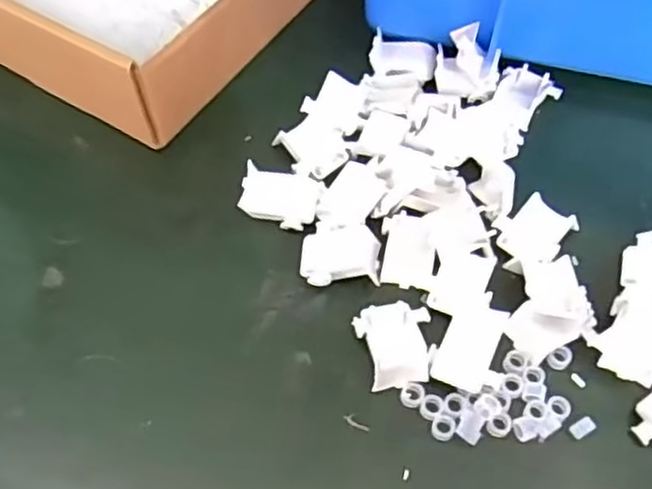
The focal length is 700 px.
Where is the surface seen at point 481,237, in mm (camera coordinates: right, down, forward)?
(67, -3, 304)

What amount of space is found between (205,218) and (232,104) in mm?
67

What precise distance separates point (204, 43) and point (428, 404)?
188mm

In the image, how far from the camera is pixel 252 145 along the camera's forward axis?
1.117ft

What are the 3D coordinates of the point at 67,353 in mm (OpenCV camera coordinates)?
(-103, 43, 282)

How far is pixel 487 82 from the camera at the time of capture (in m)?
0.34

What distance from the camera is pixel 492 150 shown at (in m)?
0.33

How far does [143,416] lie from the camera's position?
269mm

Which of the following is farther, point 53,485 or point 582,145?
point 582,145

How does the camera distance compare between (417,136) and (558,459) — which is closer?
(558,459)

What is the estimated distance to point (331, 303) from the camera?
293 millimetres

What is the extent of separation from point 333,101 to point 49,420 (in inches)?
7.37

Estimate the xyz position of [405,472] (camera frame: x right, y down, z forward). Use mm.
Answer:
(29, 84, 257)

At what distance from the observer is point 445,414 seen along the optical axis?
0.868ft

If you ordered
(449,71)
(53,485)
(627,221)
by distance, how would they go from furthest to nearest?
(449,71) > (627,221) > (53,485)

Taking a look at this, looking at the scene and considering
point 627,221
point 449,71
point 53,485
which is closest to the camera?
point 53,485

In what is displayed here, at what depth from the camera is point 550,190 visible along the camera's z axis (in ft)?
1.04

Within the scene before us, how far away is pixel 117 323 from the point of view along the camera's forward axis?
0.29 m

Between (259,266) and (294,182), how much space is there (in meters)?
0.04

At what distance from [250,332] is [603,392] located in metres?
0.14

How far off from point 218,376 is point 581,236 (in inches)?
6.56

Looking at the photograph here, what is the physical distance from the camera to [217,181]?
33.2 centimetres
